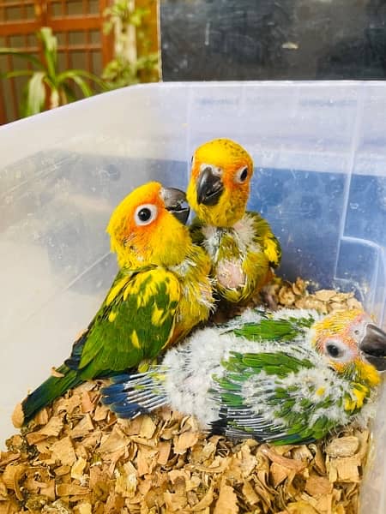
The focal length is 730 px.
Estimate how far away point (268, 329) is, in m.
0.432
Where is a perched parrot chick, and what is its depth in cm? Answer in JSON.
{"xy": [137, 295], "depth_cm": 42.9}
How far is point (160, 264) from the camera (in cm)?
44.4
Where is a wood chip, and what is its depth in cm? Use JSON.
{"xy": [343, 446], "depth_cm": 40.8}
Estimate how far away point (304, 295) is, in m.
0.527
